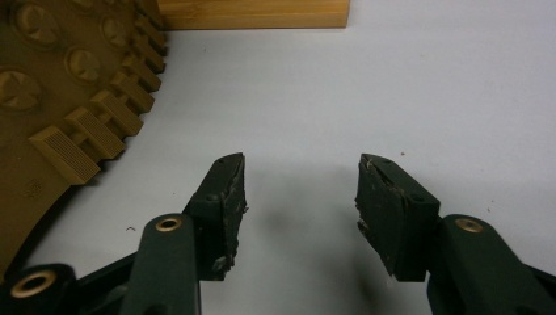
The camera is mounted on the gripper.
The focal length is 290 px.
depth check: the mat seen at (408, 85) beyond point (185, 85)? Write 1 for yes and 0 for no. 0
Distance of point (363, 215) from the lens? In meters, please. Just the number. 0.100
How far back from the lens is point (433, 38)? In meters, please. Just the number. 0.164
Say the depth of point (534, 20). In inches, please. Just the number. 6.2
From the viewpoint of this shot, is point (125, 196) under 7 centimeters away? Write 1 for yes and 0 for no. 0
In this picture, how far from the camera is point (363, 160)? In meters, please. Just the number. 0.093
